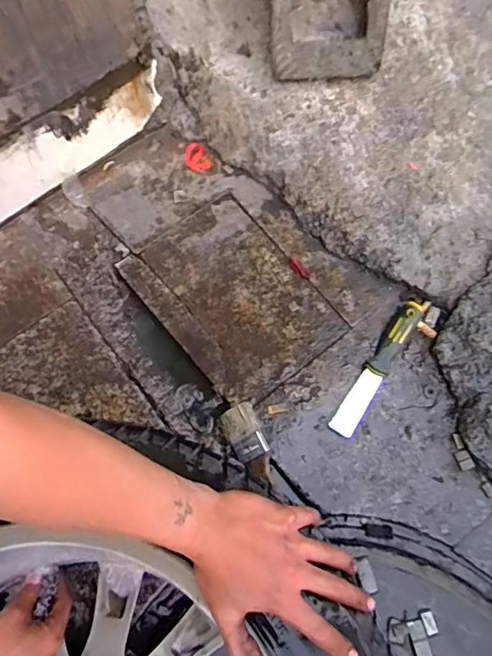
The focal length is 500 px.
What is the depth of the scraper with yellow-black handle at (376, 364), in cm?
70.6
